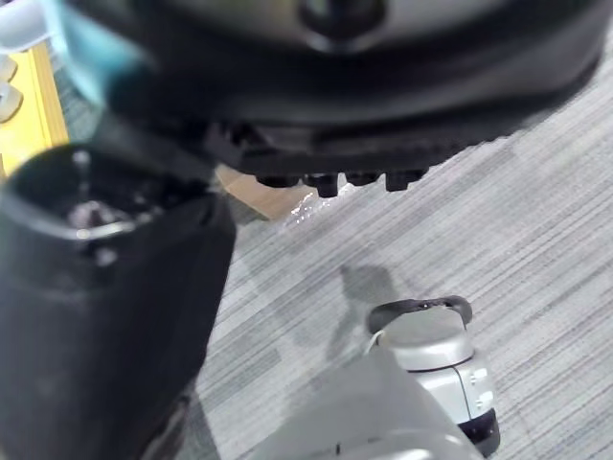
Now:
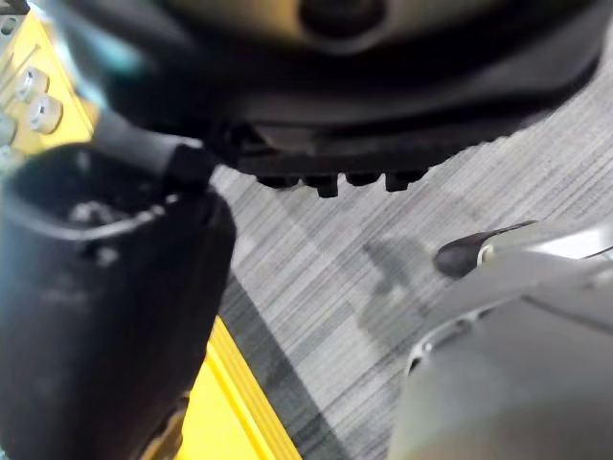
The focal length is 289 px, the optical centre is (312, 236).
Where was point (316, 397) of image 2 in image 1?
[222, 450]
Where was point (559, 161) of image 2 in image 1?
[484, 247]
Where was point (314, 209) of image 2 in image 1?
[260, 249]
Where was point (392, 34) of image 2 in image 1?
on the gripper
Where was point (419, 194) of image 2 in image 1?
[359, 253]
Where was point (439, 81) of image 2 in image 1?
on the gripper
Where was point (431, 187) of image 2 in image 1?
[371, 249]
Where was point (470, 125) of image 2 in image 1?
on the gripper
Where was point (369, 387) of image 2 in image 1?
hidden
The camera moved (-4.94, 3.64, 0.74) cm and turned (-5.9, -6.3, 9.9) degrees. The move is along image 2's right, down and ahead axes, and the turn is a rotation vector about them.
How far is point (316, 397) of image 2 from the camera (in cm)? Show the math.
Match in image 1: (222, 450)
Lens distortion: small
Without the rotation = (222, 450) rotated by (5.9, 6.3, -9.9) degrees = (293, 412)
Parallax in x = 293 − 316 = -23 px
Pixels from centre = 293 − 312 = -19 px
Depth = (focal length × move right − pixels from centre × move ahead) / parallax = (289 × (-4.94) − (-19) × 0.74) / (-23) = (-1427.66 − (-14.06)) / (-23) = -1413.6 / (-23) = 61.5 cm
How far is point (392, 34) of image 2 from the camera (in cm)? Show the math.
Match in image 1: it moves with the camera, so can't triangulate
Depth by eye ≈ 4.2 cm
